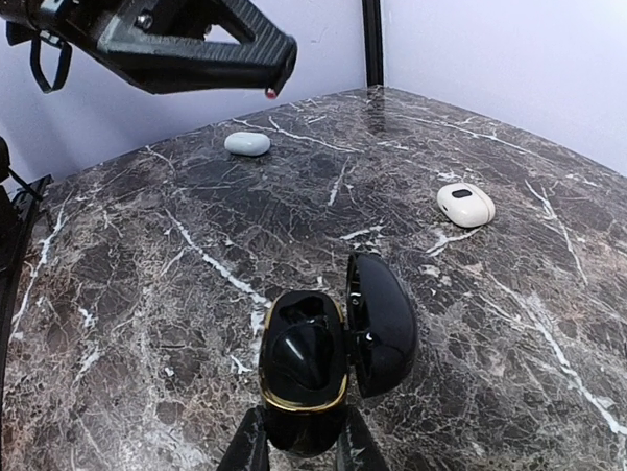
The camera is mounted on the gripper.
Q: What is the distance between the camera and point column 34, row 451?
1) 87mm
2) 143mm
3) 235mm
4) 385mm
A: 2
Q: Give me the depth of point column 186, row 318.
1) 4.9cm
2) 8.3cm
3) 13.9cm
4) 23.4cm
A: 4
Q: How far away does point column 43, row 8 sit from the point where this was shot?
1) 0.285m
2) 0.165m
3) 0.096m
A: 3
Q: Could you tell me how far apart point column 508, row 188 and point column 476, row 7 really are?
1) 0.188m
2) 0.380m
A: 2
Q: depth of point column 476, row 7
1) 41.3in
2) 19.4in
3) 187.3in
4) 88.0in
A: 2
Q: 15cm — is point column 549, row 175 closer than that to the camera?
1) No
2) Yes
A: 1
